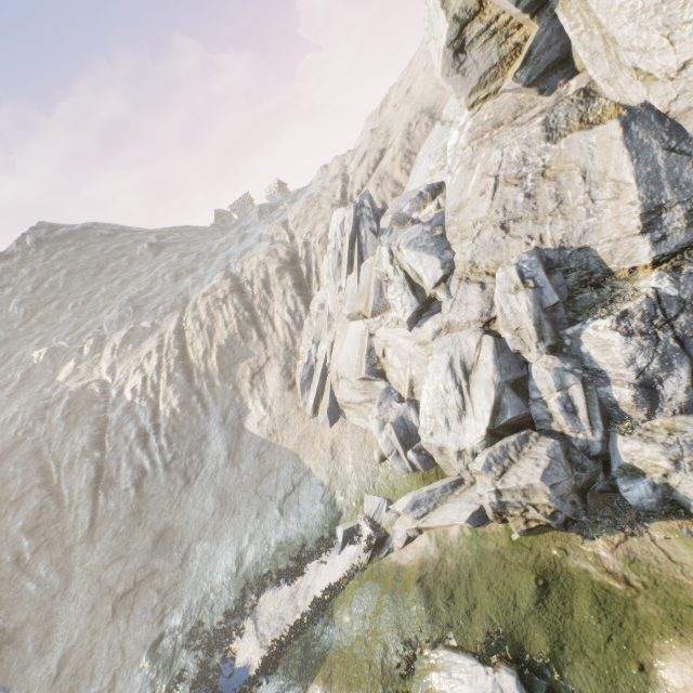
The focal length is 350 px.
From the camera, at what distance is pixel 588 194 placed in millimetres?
13039

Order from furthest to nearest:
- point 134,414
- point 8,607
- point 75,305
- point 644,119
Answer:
point 75,305 > point 134,414 > point 8,607 > point 644,119

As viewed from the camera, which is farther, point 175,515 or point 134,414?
point 134,414

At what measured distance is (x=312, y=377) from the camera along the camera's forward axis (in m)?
28.8

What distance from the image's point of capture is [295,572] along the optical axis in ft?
60.6

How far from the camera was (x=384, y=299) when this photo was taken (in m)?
22.6

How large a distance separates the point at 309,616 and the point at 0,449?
44.2 meters

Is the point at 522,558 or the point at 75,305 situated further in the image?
the point at 75,305

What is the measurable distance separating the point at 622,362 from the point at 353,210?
1916 centimetres

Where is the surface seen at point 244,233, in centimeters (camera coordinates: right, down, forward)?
(-1951, -2157, 6606)

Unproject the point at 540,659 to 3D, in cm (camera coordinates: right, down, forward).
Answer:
(525, 846, 935)

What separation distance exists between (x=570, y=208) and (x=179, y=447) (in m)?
33.3

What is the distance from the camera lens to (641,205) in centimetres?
1164

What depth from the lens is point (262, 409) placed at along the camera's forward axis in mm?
30688

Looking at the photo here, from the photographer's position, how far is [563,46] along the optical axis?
45.2 ft

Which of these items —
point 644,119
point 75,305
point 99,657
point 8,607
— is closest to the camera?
point 644,119

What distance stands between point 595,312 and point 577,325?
74 cm

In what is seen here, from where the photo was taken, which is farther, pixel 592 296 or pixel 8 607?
pixel 8 607

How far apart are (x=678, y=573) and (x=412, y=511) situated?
9262 mm

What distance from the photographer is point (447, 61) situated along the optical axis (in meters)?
16.8

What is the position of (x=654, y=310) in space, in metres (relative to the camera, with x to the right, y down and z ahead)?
(10.22, -1.20, 11.49)

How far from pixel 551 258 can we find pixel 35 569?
4142 cm

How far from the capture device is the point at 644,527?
10.7 meters
